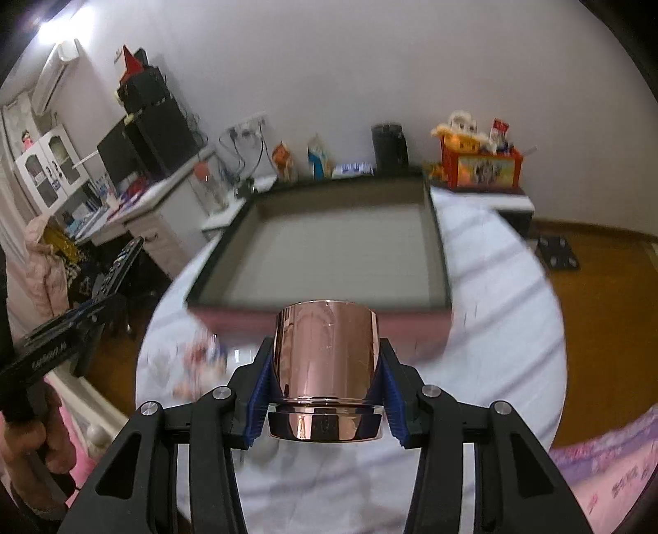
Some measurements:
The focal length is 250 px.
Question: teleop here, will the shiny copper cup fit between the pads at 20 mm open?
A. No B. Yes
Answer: A

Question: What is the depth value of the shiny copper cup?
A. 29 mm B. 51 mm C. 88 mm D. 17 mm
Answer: C

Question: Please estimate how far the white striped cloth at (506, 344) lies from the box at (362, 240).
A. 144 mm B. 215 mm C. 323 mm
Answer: B

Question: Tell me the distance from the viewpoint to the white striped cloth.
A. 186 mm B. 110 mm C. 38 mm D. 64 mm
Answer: A

